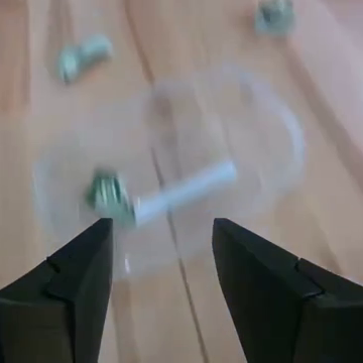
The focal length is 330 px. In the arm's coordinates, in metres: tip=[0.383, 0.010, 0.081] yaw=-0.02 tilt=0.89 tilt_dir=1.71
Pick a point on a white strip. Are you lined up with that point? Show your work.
White strip: pixel (187, 189)
Spot straight below the gripper: (188, 290)
Error right in the image ≈ 0.003 m
Error up in the image ≈ 0.065 m
Image right, in the arm's axes = (cos(yaw), sin(yaw)) = (cos(-0.02), sin(-0.02)) = (1.000, -0.020)
Image up, in the arm's axes = (-sin(yaw), cos(yaw)) = (0.020, 1.000)
Move = error right × image right + error up × image up = 0.003 × (1.000, -0.020) + 0.065 × (0.020, 1.000) = (0.004, 0.065) m
Target = tip + move = (0.383, 0.010) + (0.004, 0.065) = (0.387, 0.075) m
Distance to move = √(0.004² + 0.065²) = 0.065 m
Lined up (within 0.02 m)? 0.065 ≥ 0.02, so no
